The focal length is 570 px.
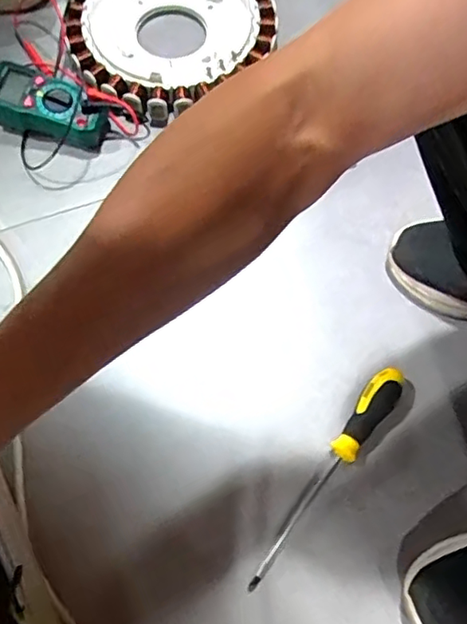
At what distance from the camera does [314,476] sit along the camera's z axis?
546 millimetres

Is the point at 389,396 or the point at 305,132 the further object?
the point at 389,396

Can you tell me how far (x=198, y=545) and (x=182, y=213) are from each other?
369mm

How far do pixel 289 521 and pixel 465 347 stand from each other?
0.257 meters

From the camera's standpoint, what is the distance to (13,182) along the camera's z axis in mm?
661

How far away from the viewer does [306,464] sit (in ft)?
1.825

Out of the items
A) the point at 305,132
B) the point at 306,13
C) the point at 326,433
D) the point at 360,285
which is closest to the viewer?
the point at 305,132

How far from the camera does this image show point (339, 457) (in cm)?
54.9

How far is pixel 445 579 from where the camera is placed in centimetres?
47.9

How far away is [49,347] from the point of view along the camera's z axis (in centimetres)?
26.1

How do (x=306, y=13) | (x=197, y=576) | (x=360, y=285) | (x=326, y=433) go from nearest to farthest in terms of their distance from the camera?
(x=197, y=576) → (x=326, y=433) → (x=360, y=285) → (x=306, y=13)

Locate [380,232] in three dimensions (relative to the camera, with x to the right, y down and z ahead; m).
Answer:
(0.168, -0.090, 0.662)

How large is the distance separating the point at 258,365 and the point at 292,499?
14.2 cm

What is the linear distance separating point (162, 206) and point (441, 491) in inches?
17.15

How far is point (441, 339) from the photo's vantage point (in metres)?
0.607

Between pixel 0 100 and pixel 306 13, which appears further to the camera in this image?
pixel 306 13

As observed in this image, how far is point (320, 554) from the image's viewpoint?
0.523 m

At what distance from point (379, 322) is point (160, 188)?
40.6cm

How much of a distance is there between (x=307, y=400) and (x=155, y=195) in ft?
1.242

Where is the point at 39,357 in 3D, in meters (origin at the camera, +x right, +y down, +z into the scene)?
(-0.090, 0.021, 0.260)

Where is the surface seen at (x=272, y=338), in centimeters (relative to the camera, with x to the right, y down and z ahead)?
(4.1, 2.9, 60.9)

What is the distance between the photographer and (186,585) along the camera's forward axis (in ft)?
1.658
